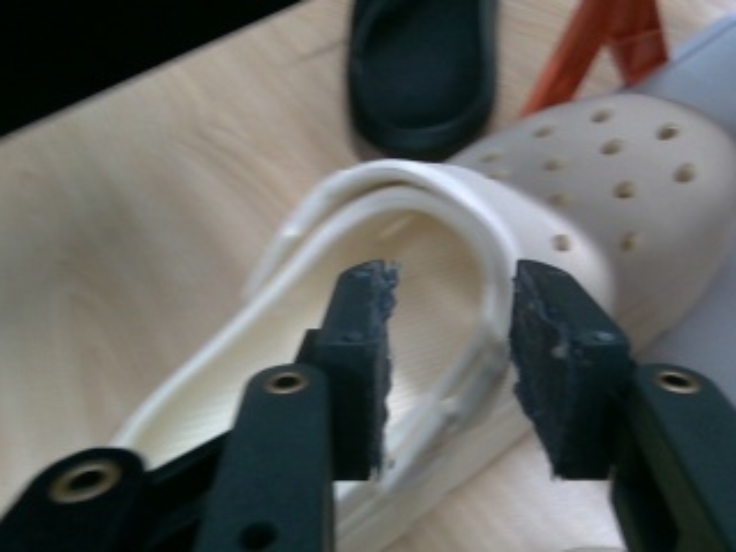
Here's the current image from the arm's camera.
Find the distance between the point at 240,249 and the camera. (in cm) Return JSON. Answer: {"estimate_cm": 27.7}
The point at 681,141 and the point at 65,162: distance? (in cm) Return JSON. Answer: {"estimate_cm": 35.9}
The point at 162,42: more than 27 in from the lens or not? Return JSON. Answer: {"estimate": false}
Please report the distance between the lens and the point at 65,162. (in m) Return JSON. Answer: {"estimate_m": 0.346}
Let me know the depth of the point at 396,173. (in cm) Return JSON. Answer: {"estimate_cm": 13.8}
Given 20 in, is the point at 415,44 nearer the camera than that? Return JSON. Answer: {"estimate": true}
